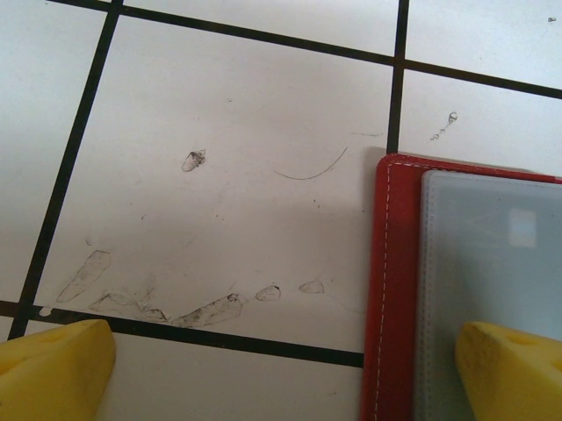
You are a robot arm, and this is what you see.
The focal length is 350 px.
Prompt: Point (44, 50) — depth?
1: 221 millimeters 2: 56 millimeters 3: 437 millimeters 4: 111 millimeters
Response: 4

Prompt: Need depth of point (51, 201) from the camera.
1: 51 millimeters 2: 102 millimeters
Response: 2

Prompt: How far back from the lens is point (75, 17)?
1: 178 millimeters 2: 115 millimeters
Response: 2

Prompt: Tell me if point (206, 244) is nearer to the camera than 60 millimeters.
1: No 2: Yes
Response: 1

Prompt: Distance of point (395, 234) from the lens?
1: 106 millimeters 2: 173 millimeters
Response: 1

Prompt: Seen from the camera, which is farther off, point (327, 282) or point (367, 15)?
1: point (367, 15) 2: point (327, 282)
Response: 1

